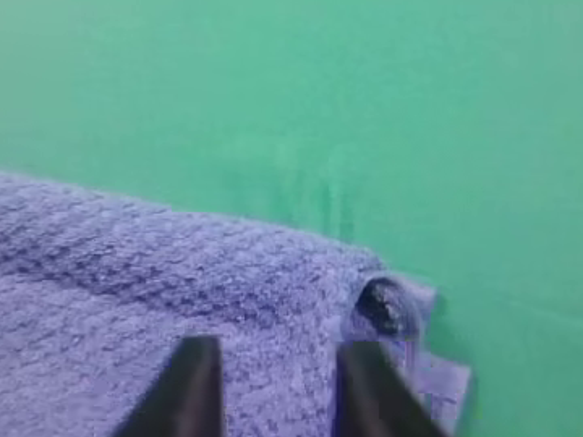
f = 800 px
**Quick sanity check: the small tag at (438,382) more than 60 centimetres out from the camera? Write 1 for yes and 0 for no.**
0

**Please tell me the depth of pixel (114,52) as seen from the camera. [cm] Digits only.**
33.5

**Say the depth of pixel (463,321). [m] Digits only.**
0.317

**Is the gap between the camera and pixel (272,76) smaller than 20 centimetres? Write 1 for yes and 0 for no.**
0

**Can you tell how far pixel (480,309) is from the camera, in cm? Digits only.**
31.7

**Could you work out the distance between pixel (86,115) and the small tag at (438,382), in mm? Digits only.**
179

